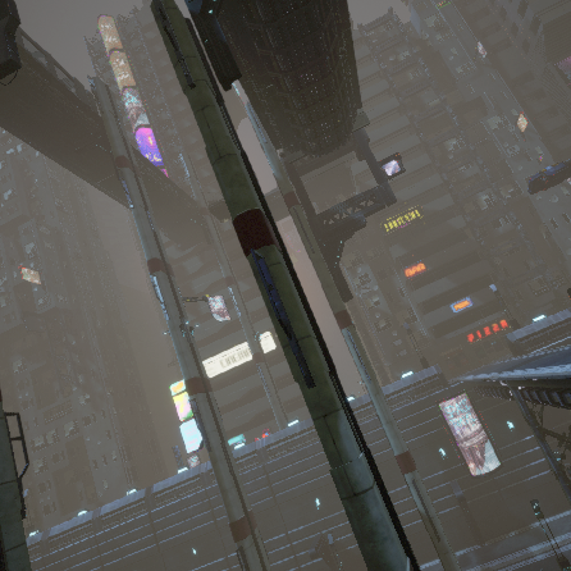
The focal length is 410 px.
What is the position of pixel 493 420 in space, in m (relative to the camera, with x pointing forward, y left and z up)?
(32.59, -17.54, -11.36)

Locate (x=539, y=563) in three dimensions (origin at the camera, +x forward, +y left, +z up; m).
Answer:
(24.48, -16.48, -18.02)

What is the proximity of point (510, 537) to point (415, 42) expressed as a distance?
5947cm

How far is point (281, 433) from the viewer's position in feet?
124

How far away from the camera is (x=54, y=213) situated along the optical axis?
6910cm

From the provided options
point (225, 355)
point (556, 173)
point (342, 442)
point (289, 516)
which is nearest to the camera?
point (342, 442)

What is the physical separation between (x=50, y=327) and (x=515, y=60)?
7594 centimetres

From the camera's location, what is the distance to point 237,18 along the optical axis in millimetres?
17000

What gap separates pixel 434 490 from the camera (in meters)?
32.4

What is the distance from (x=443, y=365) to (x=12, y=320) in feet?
198

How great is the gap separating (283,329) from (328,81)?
50.2 ft

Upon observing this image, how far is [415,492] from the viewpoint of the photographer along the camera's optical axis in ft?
71.6

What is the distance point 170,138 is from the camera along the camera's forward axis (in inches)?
2508

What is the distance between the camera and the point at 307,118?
2179 centimetres

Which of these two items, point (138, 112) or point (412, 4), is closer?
point (412, 4)

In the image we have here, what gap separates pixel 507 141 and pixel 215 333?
44378mm

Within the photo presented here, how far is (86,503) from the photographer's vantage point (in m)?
57.7

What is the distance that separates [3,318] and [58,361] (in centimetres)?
962

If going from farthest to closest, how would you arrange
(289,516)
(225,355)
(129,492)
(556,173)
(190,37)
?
(225,355) > (129,492) > (289,516) > (556,173) > (190,37)

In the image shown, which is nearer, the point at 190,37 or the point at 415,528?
the point at 190,37

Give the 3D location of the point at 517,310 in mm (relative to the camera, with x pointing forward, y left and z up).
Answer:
(43337, -25879, -2805)

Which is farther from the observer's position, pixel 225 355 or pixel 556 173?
pixel 225 355

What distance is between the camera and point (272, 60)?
18.1 m
